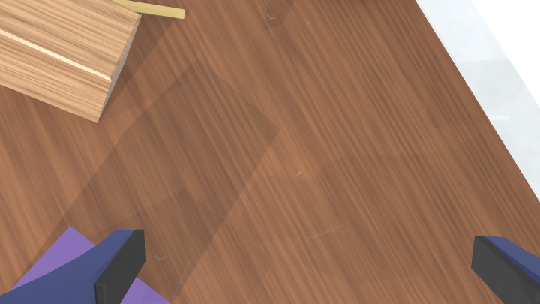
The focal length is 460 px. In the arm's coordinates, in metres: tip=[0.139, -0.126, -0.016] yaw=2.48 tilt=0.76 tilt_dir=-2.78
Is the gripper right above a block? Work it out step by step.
Block: at (37, 35)
Where the gripper would land if it went straight down: (200, 284)
Offset right in the image ≈ -0.075 m
Offset up in the image ≈ 0.071 m
Image right, in the arm's axes = (cos(yaw), sin(yaw)) = (cos(2.48), sin(2.48)) = (-0.789, 0.614)
Image up, in the arm's axes = (-sin(yaw), cos(yaw)) = (-0.614, -0.789)
Move = offset right * image right + offset up * image up = -0.075 * (-0.789, 0.614) + 0.071 * (-0.614, -0.789) = (0.016, -0.102) m
Goal = tip + move = (0.139, -0.126) + (0.016, -0.102) = (0.155, -0.228) m
Length of the move = sqrt(0.016^2 + (-0.102)^2) = 0.103 m
Lined up (within 0.02 m)? 0.103 >= 0.02, so no
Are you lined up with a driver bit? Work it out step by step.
Driver bit: at (151, 8)
Where the gripper would land if it went straight down: (200, 284)
Offset right in the image ≈ -0.036 m
Offset up in the image ≈ 0.123 m
Image right, in the arm's axes = (cos(yaw), sin(yaw)) = (cos(2.48), sin(2.48)) = (-0.789, 0.614)
Image up, in the arm's axes = (-sin(yaw), cos(yaw)) = (-0.614, -0.789)
Move = offset right * image right + offset up * image up = -0.036 * (-0.789, 0.614) + 0.123 * (-0.614, -0.789) = (-0.047, -0.119) m
Goal = tip + move = (0.139, -0.126) + (-0.047, -0.119) = (0.092, -0.245) m
Length of the move = sqrt((-0.047)^2 + (-0.119)^2) = 0.128 m
Lined up (within 0.02 m)? 0.128 >= 0.02, so no
